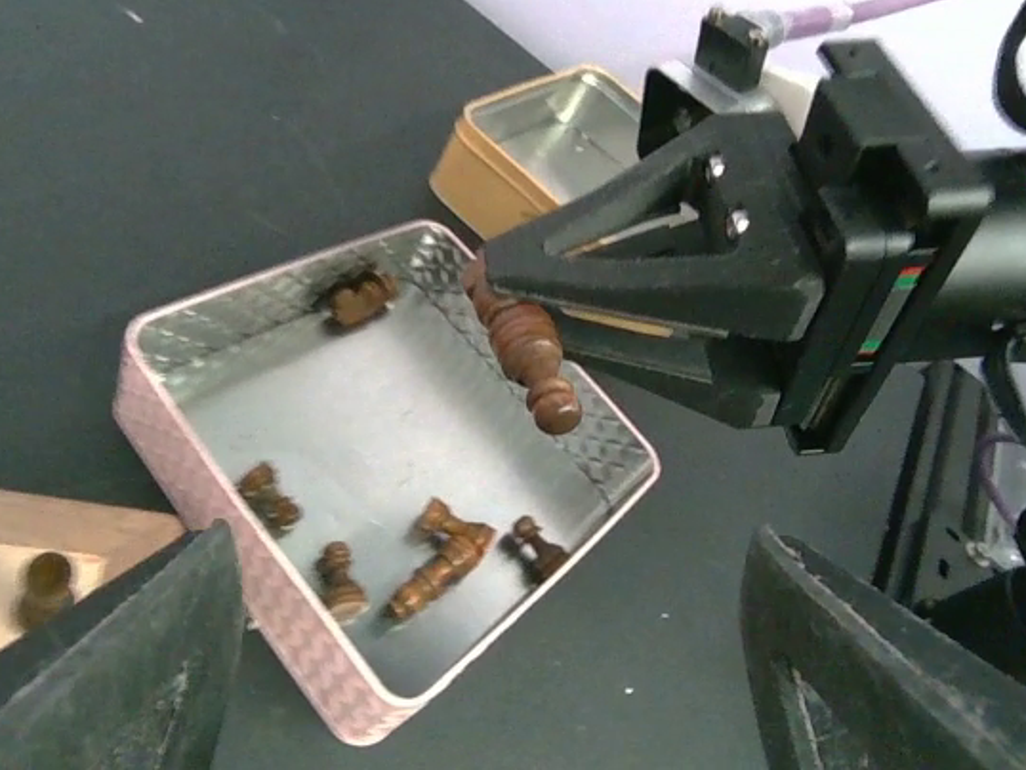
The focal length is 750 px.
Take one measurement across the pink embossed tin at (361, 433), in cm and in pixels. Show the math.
Actual size ≈ 18.2 cm
Opposite edges: (236, 282), (516, 618)
Size in the image = √((516 − 236)² + (618 − 282)²) = 437 px
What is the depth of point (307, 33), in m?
0.540
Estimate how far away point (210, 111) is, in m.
0.442
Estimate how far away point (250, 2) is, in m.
0.534
